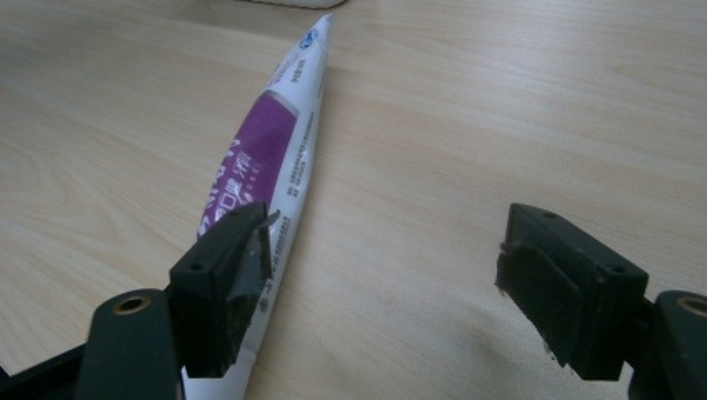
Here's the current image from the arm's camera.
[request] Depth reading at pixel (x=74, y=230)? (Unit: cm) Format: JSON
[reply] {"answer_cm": 18.3}
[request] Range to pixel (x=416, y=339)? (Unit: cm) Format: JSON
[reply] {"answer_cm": 12.6}
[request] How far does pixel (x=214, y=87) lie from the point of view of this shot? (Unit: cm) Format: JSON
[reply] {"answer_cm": 23.3}
